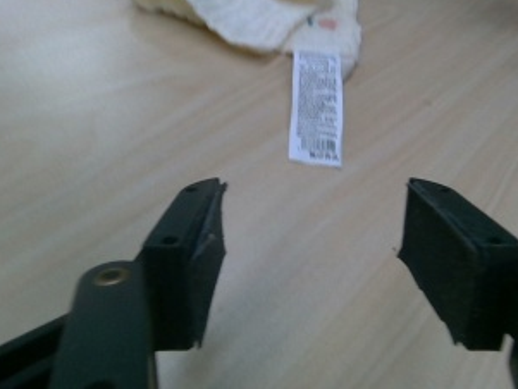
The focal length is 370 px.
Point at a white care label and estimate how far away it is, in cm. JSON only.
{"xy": [315, 117], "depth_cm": 20.5}
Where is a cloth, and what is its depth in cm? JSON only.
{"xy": [272, 14], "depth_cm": 25.8}
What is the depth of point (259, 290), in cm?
14.7
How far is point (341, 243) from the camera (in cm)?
16.7
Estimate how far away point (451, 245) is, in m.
0.08
